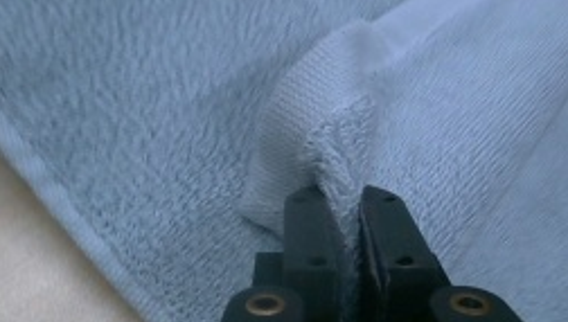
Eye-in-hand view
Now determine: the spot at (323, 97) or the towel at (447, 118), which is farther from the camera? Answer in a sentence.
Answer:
In this photo, of the spot at (323, 97) and the towel at (447, 118), the more distant one is the towel at (447, 118).
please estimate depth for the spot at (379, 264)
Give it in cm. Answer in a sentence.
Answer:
Looking through the camera, the spot at (379, 264) is about 7.7 centimeters away.
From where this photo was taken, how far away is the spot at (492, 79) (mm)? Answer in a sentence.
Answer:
The distance from the camera to the spot at (492, 79) is 164 millimeters.
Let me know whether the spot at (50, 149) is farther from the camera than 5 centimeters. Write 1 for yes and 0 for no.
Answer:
1
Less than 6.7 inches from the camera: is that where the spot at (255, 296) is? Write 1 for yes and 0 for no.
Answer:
1
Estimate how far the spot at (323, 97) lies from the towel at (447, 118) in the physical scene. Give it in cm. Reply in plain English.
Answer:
Straight-line distance, the towel at (447, 118) to the spot at (323, 97): 4.7 centimeters.
